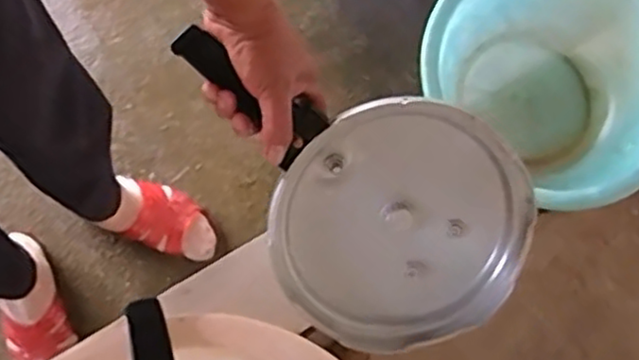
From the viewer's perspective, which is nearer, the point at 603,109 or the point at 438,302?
the point at 438,302

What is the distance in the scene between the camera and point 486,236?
60.7 centimetres

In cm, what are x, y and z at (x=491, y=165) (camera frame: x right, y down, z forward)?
(14.7, -1.2, 58.4)

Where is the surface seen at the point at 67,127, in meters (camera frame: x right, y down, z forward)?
(-0.267, -0.057, 0.761)

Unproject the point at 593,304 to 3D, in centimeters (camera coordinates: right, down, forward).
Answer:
(36.5, 16.7, 90.7)

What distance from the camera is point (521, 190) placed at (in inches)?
23.15

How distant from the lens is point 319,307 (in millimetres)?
612

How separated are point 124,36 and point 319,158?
0.719m

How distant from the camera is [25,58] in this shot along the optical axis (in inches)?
24.47

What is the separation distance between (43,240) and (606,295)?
81.9 centimetres

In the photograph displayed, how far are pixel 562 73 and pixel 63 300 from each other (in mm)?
767

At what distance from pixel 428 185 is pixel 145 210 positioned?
0.570m

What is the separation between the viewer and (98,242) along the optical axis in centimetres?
108.4

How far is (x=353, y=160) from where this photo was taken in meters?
0.591

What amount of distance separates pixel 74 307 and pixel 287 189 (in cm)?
61.8

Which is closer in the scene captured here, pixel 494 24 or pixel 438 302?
pixel 438 302

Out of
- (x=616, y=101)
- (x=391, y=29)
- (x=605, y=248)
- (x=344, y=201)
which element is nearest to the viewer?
(x=344, y=201)

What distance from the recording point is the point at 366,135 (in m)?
0.579

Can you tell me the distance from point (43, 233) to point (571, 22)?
818 millimetres

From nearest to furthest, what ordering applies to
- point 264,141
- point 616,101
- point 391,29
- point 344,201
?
point 264,141 → point 344,201 → point 616,101 → point 391,29

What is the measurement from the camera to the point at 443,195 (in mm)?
603

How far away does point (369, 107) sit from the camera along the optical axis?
0.550m

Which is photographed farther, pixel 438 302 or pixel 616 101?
pixel 616 101
